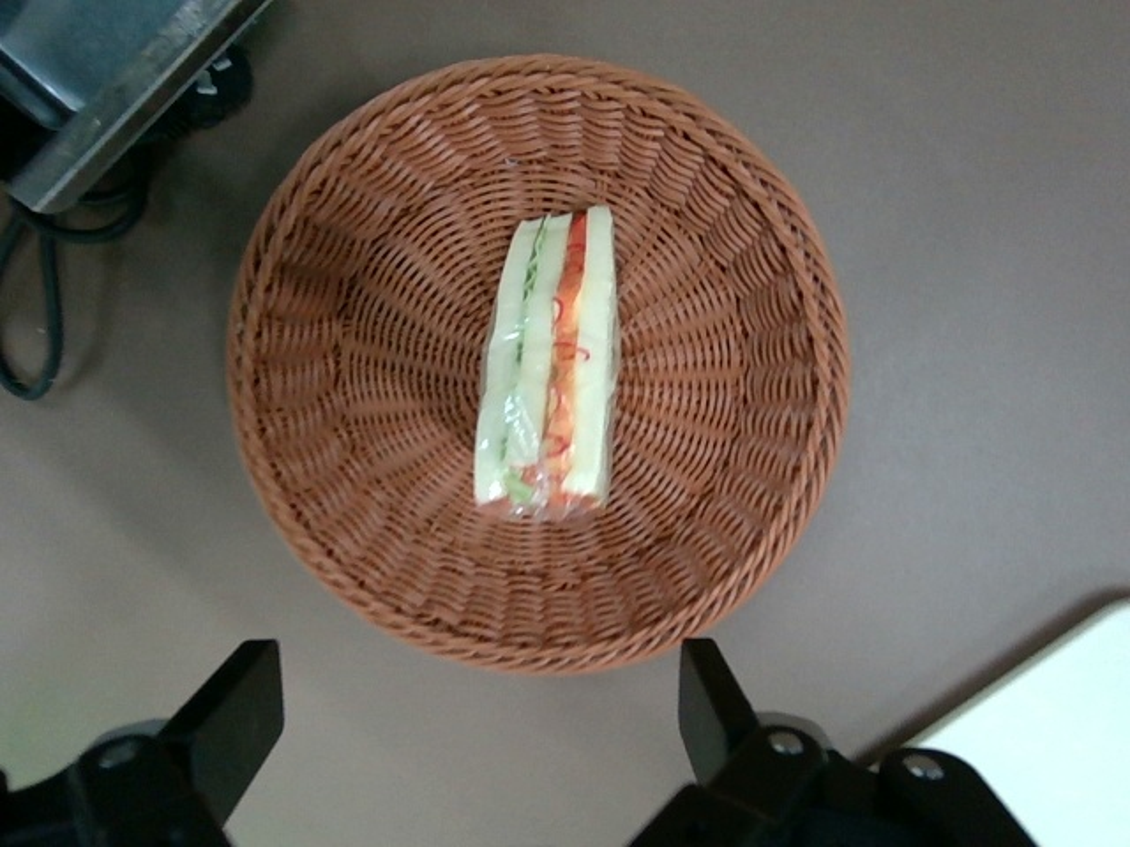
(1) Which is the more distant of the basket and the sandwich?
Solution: the basket
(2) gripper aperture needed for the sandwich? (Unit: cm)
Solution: about 5 centimetres
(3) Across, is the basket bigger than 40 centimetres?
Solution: no
